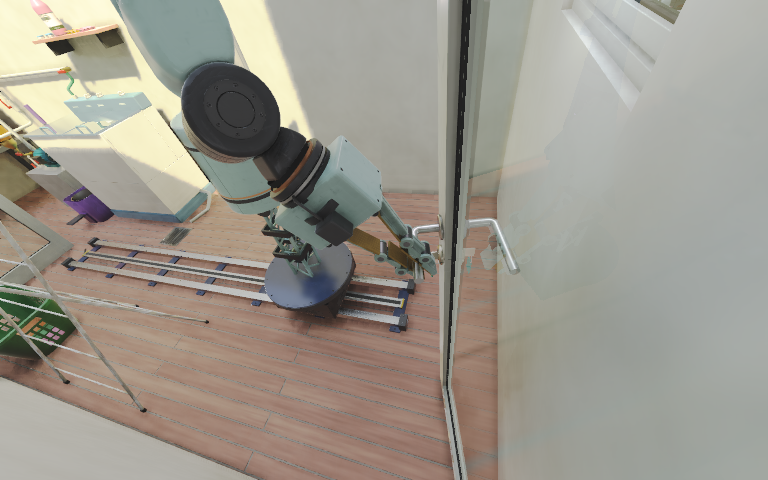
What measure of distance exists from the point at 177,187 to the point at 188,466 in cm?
218.8

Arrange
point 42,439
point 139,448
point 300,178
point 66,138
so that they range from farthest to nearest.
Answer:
point 66,138 > point 139,448 > point 42,439 > point 300,178

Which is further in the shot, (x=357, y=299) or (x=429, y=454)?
(x=357, y=299)

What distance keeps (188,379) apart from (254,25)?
2.010 meters

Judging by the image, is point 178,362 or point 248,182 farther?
point 178,362

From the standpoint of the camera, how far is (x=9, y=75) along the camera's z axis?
93.04 inches

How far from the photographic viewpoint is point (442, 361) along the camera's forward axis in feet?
3.211

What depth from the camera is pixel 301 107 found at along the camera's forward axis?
1.933 m

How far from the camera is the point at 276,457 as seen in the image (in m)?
1.179

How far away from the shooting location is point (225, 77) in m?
0.251

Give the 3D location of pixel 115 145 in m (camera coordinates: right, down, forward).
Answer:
(-1.866, -0.657, 1.936)

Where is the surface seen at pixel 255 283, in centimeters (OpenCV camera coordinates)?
(-83.8, 28.4, 181.5)

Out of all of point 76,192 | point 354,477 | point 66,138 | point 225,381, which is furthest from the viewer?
point 76,192

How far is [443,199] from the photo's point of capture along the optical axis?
1.503ft

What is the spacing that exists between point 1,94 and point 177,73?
426.8 cm

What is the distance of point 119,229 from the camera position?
252.0 cm

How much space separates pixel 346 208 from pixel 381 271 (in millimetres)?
1447

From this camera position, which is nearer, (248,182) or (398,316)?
(248,182)

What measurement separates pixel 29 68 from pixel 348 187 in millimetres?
3765

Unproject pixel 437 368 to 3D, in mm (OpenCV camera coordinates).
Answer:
(254, 610, 1322)

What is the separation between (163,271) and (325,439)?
172.5cm

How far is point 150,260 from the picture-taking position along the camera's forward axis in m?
2.127

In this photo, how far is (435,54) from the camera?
1.499 metres
